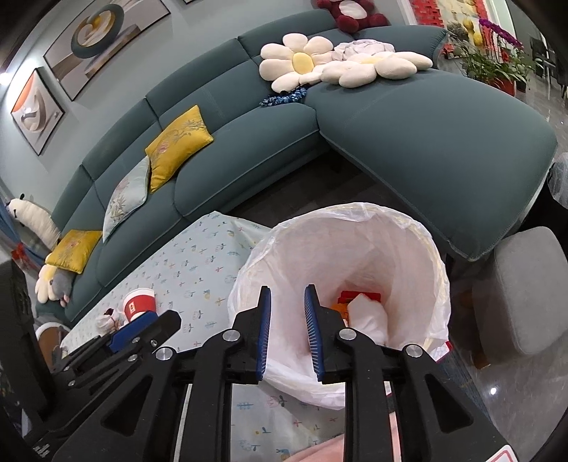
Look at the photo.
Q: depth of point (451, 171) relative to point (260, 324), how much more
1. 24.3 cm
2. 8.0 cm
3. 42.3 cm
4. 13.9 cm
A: 1
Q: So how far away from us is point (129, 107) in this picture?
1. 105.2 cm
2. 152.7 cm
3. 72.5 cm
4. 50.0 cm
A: 1
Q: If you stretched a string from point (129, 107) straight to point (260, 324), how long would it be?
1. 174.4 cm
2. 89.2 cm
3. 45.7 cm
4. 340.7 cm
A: 1
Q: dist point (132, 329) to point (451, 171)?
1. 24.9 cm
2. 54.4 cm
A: 2
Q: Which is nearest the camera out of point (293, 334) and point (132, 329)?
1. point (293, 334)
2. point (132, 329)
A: 2
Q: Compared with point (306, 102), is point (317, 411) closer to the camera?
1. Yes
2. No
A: 1
